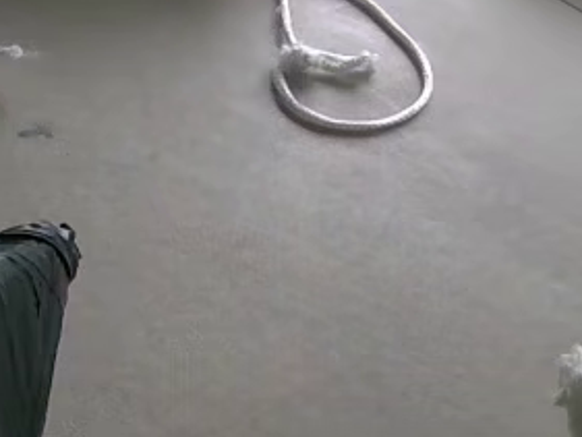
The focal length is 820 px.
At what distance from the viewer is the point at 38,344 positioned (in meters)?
0.089

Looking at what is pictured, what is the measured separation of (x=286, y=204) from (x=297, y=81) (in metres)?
0.057

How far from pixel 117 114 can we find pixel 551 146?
0.149 metres

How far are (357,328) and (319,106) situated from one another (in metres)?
0.087

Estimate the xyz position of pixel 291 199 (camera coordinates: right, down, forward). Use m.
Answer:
(-0.001, -0.005, 0.230)

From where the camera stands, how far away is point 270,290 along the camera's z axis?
0.204 metres

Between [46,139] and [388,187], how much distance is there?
3.91 inches

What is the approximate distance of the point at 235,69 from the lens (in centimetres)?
26.4

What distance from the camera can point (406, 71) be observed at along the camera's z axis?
11.43 inches

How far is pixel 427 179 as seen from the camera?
252 millimetres

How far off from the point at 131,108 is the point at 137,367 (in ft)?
0.290

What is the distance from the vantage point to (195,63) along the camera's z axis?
10.27 inches

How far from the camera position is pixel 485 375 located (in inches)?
7.99

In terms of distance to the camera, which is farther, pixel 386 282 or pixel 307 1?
pixel 307 1

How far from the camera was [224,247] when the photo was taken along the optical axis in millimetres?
210

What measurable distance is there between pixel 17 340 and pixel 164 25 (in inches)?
8.01

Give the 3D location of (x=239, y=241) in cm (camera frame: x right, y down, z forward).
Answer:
(-1.4, 0.6, 21.3)

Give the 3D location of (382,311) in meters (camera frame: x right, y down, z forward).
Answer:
(0.022, 0.024, 0.209)

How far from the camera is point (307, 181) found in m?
0.237
